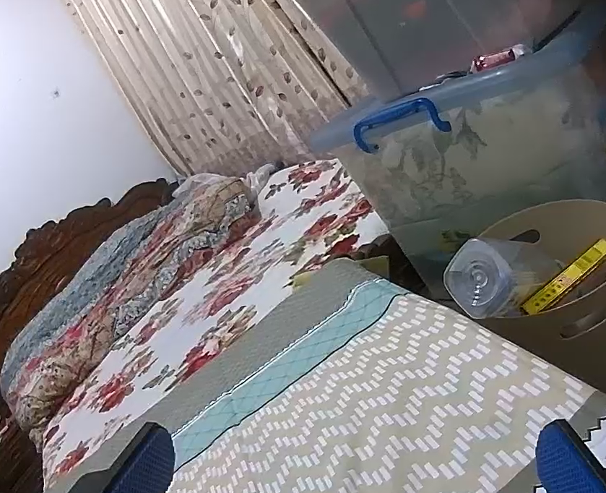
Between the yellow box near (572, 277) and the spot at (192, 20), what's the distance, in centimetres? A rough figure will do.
Around 187 cm.

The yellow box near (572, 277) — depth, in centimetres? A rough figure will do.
Maybe 36 cm.

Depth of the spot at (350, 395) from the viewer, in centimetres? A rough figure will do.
The spot at (350, 395) sits about 40 cm away.

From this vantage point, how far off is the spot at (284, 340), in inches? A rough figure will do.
Roughly 23 in.

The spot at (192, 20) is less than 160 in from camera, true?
Yes

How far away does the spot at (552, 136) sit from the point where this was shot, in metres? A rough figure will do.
0.47 m or so.

